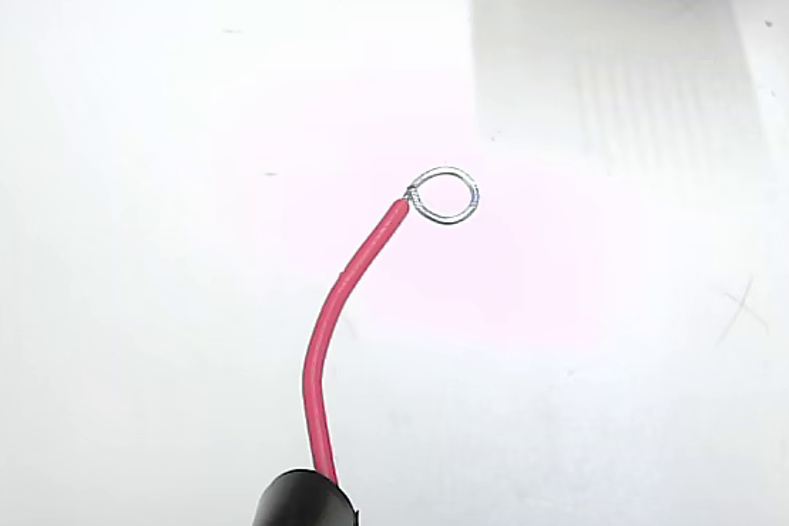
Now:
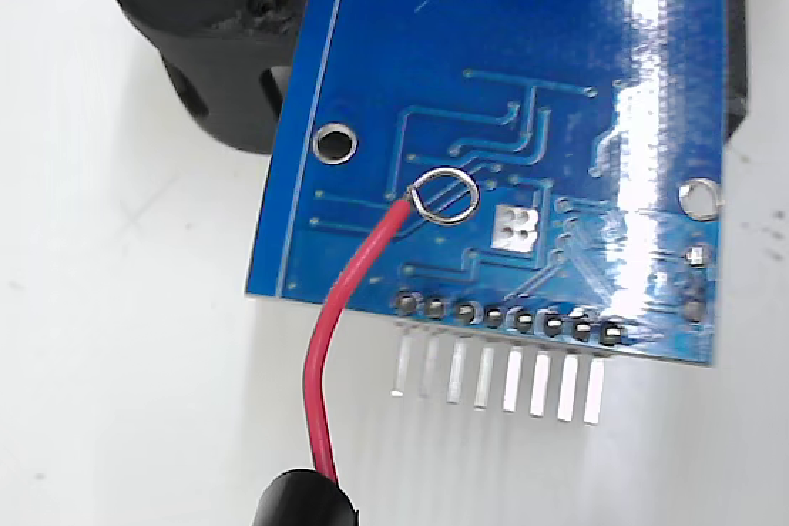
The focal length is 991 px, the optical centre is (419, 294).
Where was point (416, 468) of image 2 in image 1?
[644, 129]
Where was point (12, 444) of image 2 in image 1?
[236, 149]
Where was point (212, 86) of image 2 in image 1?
out of view
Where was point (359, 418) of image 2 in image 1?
[587, 95]
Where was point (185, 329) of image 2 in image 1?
[415, 43]
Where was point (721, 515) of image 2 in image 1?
out of view
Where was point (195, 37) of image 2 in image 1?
out of view
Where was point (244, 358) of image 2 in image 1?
[475, 59]
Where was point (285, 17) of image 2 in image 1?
out of view
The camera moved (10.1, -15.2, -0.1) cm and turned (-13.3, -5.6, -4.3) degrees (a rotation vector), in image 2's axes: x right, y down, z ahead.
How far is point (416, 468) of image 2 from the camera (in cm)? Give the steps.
Match in image 1: (644, 129)
Lens distortion: too large to triangulate
Estimated depth ≈ 25.9 cm
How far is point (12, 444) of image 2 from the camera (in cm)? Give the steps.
Match in image 1: (236, 149)
Lens distortion: too large to triangulate
Estimated depth ≈ 26.5 cm
